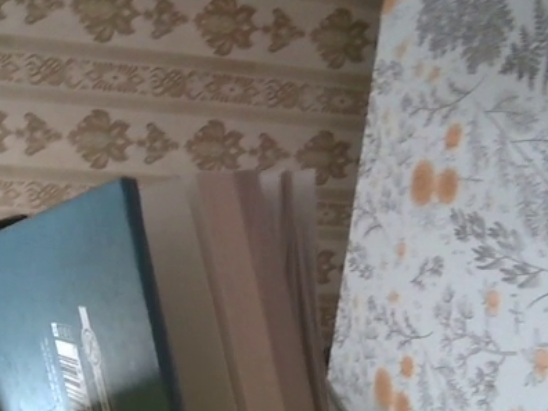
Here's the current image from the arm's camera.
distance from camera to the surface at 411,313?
48.2 cm
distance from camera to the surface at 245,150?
66.1 cm
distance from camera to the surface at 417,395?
46.0 cm
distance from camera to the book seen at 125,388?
6.6 cm
